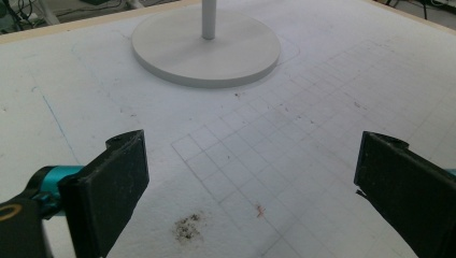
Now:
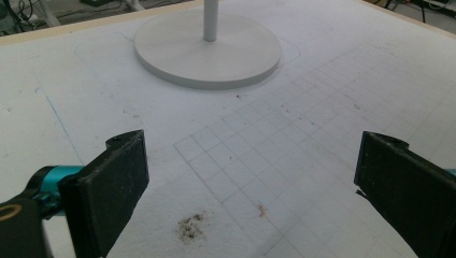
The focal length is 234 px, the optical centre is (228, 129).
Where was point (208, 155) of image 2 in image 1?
[205, 154]
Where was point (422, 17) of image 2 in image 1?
[423, 14]
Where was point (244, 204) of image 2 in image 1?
[242, 204]
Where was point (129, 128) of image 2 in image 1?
[127, 127]
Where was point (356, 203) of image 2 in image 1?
[356, 203]
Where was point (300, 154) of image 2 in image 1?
[299, 153]
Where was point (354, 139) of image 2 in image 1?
[354, 137]
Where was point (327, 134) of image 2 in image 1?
[326, 133]
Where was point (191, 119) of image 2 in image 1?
[189, 118]
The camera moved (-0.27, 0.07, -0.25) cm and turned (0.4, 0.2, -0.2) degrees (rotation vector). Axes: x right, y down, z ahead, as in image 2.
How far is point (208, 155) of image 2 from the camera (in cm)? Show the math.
Same point in image 1: (205, 154)
Lens distortion: small
Corrected for the turn = (205, 154) rotated by (-0.4, -0.2, 0.2) degrees = (204, 156)
Parallax in x = 204 − 208 = -4 px, too small to triangulate
Depth by eye ≈ 21.4 cm
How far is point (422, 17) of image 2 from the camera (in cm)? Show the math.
Same point in image 1: (423, 14)
Lens distortion: small
Corrected for the turn = (423, 14) rotated by (-0.4, -0.2, 0.2) degrees = (421, 17)
Parallax in x = 421 − 422 = -1 px, too small to triangulate
Depth by eye ≈ 222.8 cm
